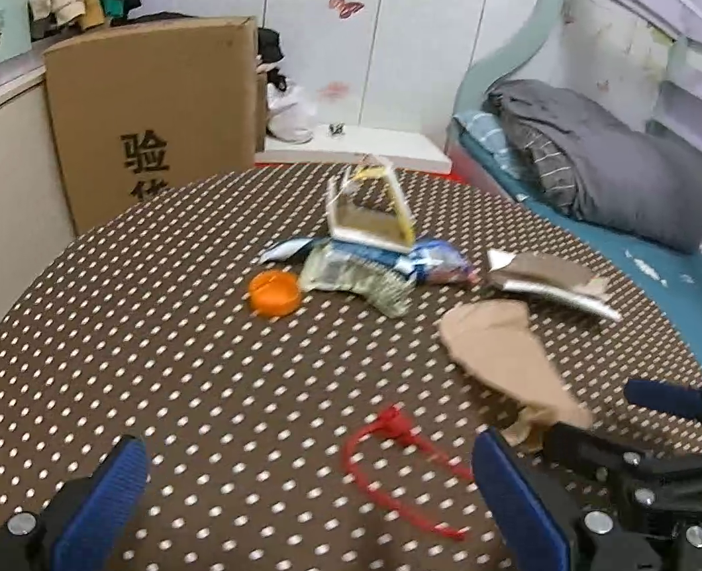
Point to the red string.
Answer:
[394,422]

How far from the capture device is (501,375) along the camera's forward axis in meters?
0.219

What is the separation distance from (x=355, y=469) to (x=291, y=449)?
1.22 inches

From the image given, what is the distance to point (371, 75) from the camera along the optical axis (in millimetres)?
1401

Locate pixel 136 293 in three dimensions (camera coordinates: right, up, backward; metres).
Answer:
(-0.138, -0.003, -0.237)

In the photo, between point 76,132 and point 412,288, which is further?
point 76,132

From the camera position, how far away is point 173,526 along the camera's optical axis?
5.35 inches

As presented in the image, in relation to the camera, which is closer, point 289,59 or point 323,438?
point 323,438

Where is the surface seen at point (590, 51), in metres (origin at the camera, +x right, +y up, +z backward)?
(1.088, 1.054, -1.361)

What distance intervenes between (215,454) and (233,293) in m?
0.111

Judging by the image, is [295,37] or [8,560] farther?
[295,37]

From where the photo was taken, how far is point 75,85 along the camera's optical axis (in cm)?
61.9

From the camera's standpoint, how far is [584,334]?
0.276 metres

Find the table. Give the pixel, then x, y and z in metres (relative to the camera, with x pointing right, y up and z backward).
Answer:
(173, 356), at (-0.097, -0.038, -0.204)

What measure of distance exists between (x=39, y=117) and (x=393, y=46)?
3.945 feet

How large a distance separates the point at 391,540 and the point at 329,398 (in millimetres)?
79

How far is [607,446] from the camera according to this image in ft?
0.427

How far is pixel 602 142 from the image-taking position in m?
1.079

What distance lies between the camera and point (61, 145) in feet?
2.274
